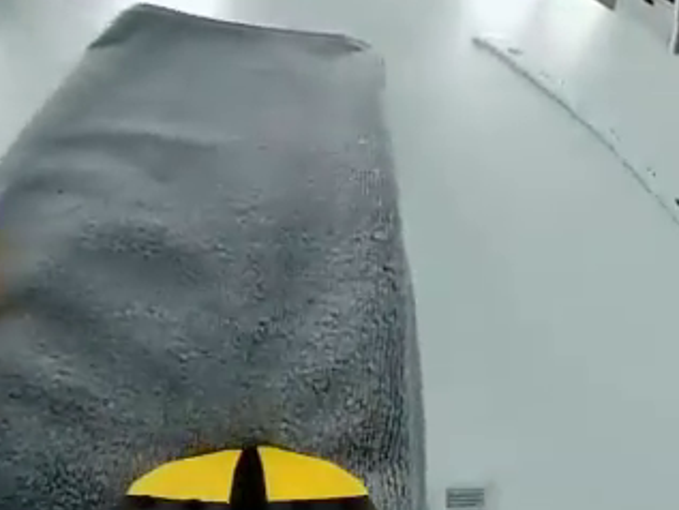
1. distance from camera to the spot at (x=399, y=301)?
164 millimeters.
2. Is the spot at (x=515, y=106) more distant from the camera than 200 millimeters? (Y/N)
Y.
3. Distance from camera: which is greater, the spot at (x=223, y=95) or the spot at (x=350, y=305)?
The spot at (x=223, y=95).
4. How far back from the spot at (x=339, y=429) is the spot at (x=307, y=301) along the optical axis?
30 millimeters.
